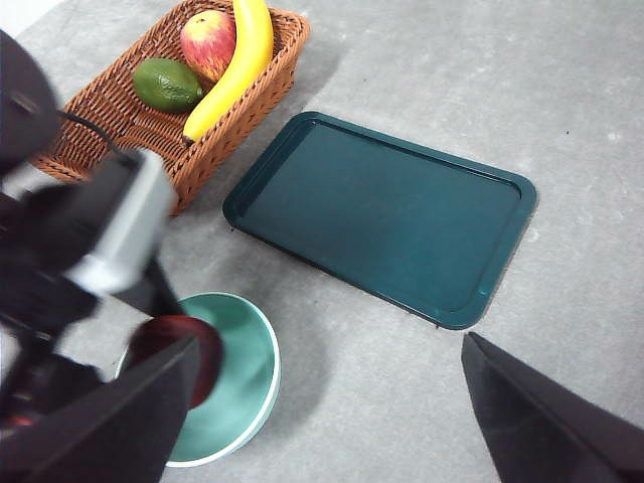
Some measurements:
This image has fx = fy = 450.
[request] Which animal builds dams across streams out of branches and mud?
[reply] The beaver
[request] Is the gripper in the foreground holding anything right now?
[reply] No, nothing is between the two dark fingers at the bottom edge.
[request] For the dark green tray @ [386, 216] and the spot at [30, 359], which is farther from the camera? Tell me briefly.
[reply] The dark green tray @ [386, 216], it's more distant.
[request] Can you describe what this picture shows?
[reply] A gray surface seen from above holds a dark rectangular tray, a basket of fruit and a pale green bowl with a dark red object in it, while a blurry black and white robotic arm or device reaches in from the left and two dark gripper fingers show at the bottom.
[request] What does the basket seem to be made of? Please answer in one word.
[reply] Wicker
